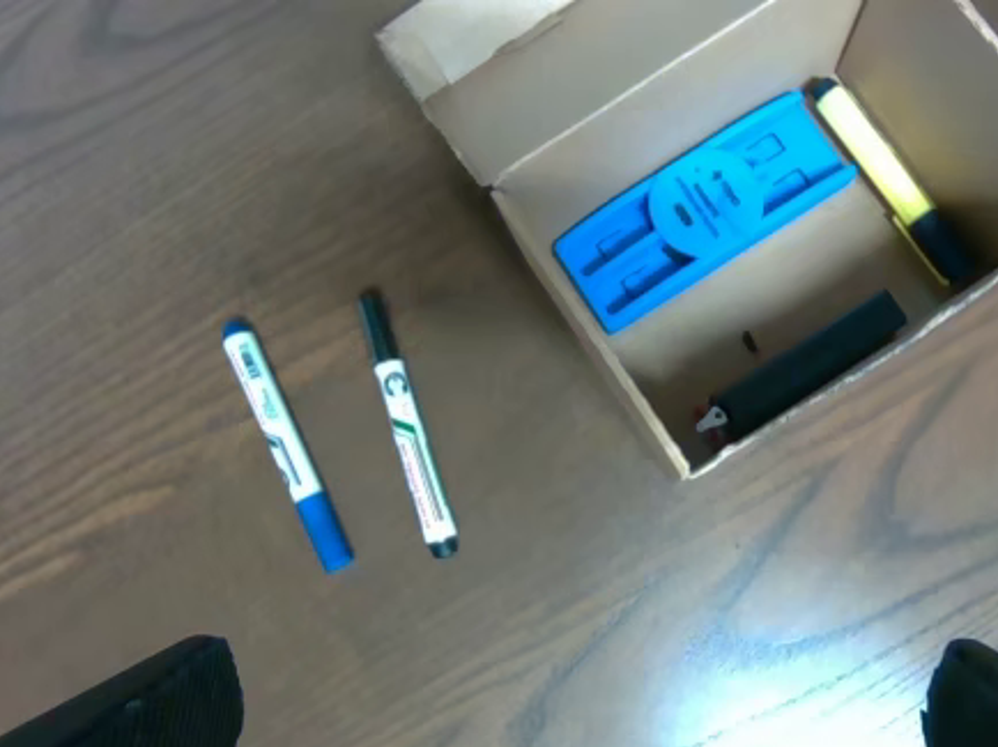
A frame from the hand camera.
find the forward offset of the black pen at pixel (410, 433) from the fingertips along the gripper's axis
a) 368mm
b) 254mm
c) 532mm
d) 770mm
Answer: b)
How far is the fingertip position from the blue marker at pixel (240, 343)?
a) 592mm
b) 195mm
c) 340mm
Answer: c)
Measure the sideways offset of the black pen at pixel (410, 433) from the jaws.
a) left by 81mm
b) right by 81mm
Answer: a)
